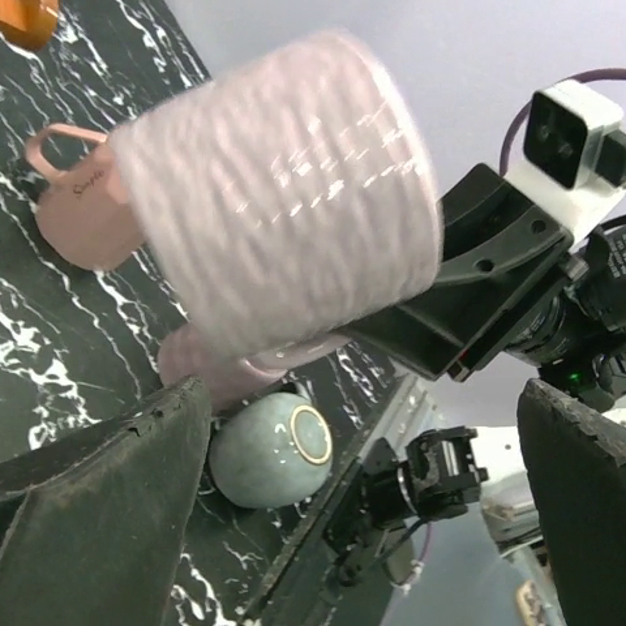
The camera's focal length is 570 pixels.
Name the horizontal side of the handle seen at (37, 162), as seen in the picture, where the gripper is.
Answer:
right
For the gripper to distance itself from the mug seen at (90, 231), does it need to move left or right?
Answer:
right
Moving the gripper 610 millimetres ahead, are its fingertips carried past the mug seen at (90, 231)?
Answer:
yes
